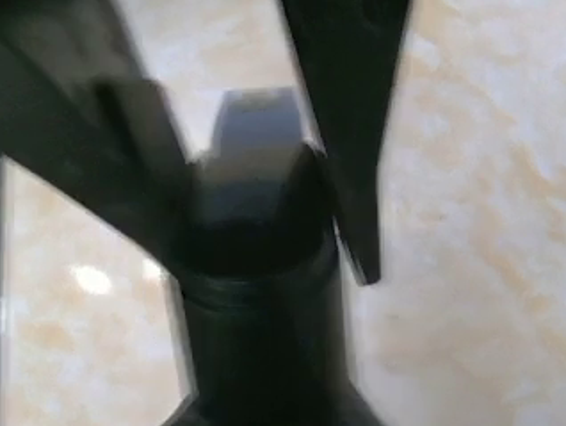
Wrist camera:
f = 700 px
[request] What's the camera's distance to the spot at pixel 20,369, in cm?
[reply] 34.0
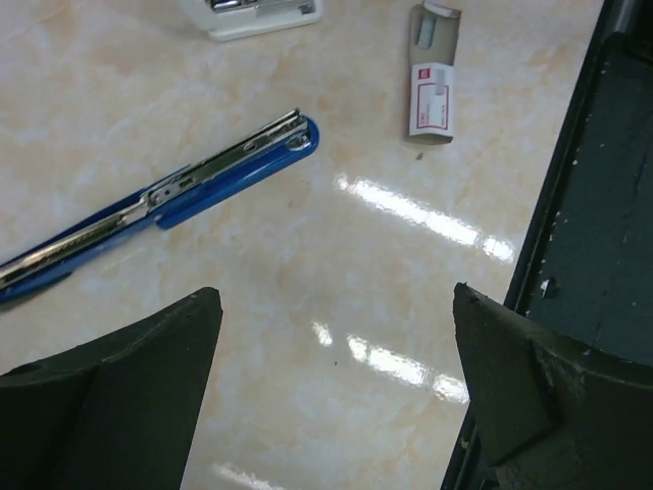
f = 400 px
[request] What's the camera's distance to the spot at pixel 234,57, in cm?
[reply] 34.9
